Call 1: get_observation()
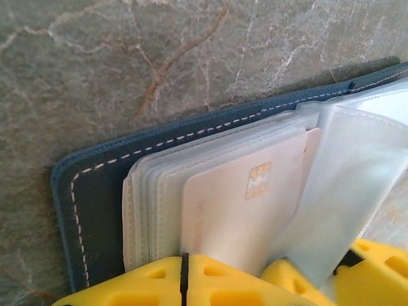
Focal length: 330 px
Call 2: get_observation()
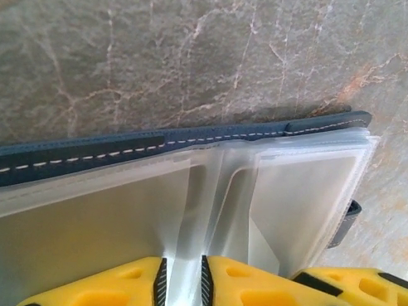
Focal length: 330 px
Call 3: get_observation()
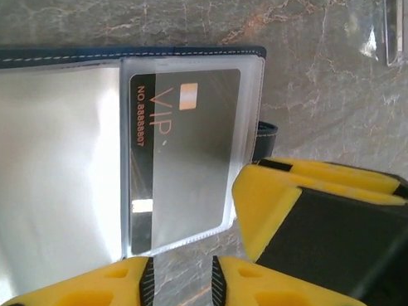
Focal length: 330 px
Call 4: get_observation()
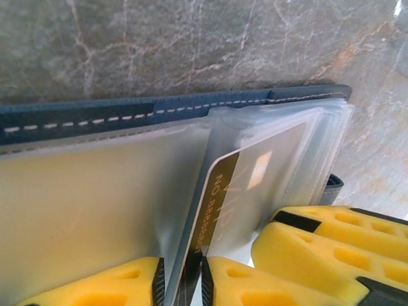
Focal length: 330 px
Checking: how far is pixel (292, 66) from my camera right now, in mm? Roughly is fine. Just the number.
107
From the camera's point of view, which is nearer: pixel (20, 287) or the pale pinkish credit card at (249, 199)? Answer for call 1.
pixel (20, 287)
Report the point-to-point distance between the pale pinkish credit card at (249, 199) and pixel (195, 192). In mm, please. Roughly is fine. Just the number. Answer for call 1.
24
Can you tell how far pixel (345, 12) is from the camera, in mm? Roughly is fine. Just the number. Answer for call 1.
103
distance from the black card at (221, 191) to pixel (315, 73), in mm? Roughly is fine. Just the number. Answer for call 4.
60
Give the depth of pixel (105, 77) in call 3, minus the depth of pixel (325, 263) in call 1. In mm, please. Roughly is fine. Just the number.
-23
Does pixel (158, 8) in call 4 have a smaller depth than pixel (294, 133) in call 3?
yes
